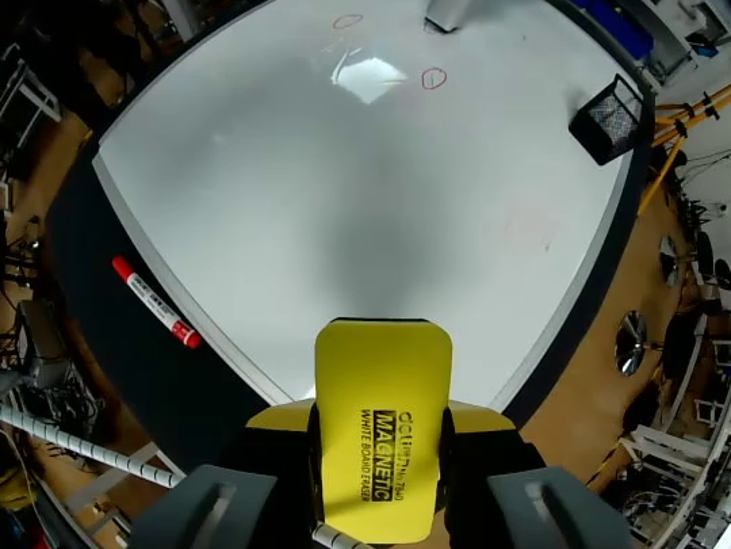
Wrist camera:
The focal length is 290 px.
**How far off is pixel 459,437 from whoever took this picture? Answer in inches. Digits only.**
3.0

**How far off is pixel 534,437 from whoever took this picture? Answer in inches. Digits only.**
38.9

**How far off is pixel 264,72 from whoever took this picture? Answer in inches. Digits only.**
10.0

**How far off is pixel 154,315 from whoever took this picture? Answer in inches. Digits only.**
8.8

